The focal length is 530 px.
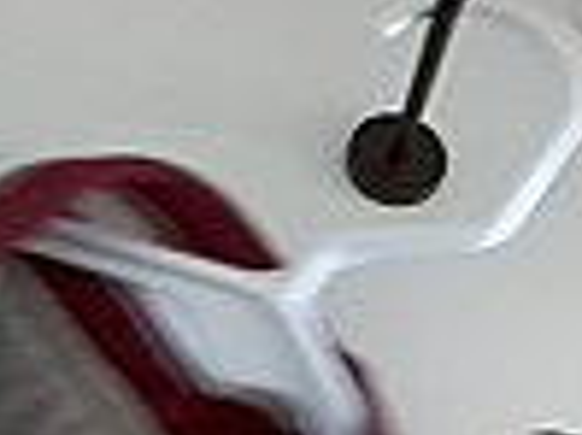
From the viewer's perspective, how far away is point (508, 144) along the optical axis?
239mm

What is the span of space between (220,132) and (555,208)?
0.152 metres

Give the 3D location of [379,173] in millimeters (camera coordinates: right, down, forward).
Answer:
(38, -19, 226)

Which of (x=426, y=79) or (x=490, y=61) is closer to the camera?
(x=426, y=79)

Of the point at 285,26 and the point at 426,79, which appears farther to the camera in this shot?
the point at 285,26

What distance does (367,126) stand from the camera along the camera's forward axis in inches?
9.24

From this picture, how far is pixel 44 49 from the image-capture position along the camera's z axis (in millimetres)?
254

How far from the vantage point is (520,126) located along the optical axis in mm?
244

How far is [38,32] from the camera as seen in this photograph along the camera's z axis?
25.9cm

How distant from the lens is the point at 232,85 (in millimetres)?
249

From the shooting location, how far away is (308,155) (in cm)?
23.3

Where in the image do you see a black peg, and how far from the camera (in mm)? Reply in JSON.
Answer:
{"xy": [396, 155], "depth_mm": 225}

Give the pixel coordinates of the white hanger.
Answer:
(496,232)

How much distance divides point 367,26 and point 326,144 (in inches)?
2.99

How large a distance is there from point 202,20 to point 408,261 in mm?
156

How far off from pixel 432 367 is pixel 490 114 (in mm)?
126

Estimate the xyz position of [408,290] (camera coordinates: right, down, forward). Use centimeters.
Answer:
(4.7, 2.9, 20.5)

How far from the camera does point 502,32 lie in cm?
27.1
